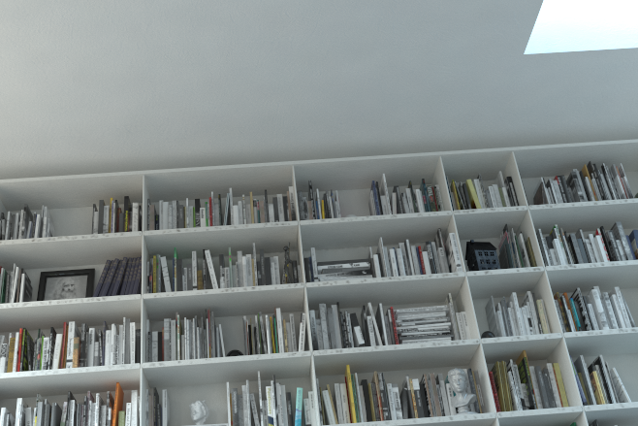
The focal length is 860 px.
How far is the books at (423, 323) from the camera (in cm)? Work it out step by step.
Edge pixels: (397, 323), (449, 323)
Real size: about 27.7 cm
Size in pixels = 449 - 397 = 52 px
Distance from the camera = focal length * real size / size in pixels = 860 * 27.7 / 52 = 458.1 cm
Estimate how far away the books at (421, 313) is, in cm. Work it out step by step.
Edge pixels: (395, 316), (448, 312)
Real size: about 28.2 cm
Size in pixels = sqrt((448 - 395)^2 + (316 - 312)^2) = 53 px
Distance from the camera = focal length * real size / size in pixels = 860 * 28.2 / 53 = 457.6 cm
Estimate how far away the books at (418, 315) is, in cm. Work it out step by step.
Edge pixels: (395, 314), (446, 315)
Real size: about 26.7 cm
Size in pixels = sqrt((446 - 395)^2 + (315 - 314)^2) = 51 px
Distance from the camera = focal length * real size / size in pixels = 860 * 26.7 / 51 = 450.2 cm
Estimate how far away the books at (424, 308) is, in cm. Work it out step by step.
Edge pixels: (394, 311), (447, 307)
Real size: about 28.1 cm
Size in pixels = sqrt((447 - 394)^2 + (311 - 307)^2) = 53 px
Distance from the camera = focal length * real size / size in pixels = 860 * 28.1 / 53 = 456.0 cm
